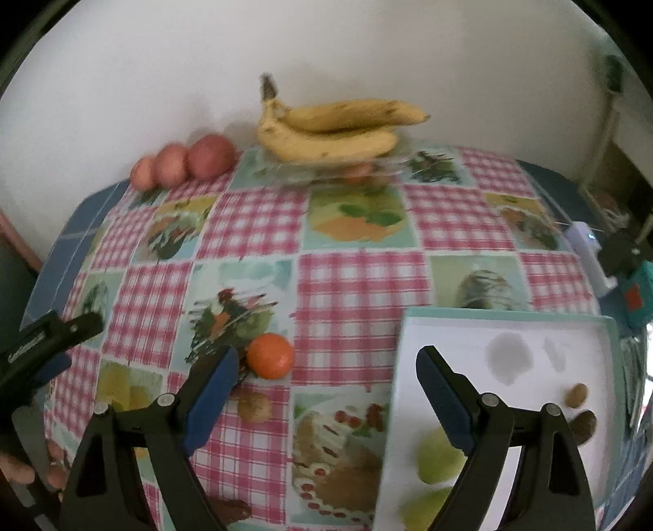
40 centimeters — is the orange @ x=270, y=354 closer than that to the camera?
A) Yes B) No
A
How far is the white tray @ x=510, y=327 to pixel x=465, y=427?
A) 17.7 centimeters B) 29.5 centimeters
A
How far from the camera would you say pixel x=349, y=409 is?
A) 17.3 centimeters B) 34.3 centimeters C) 67.8 centimeters
A
From where this photo was taken, how far away is the white tray @ x=510, y=327?
A) 7.0 centimeters B) 18.4 centimeters C) 11.3 centimeters
B
In terms of depth, which comes first from the camera: the small brown fruit @ x=255, y=407 or pixel x=304, y=346?
A) the small brown fruit @ x=255, y=407 B) pixel x=304, y=346
A
Depth estimate for pixel x=465, y=427, please.
A) 1.4 centimeters B) 3.8 centimeters C) 6.1 centimeters D) 2.3 centimeters
C
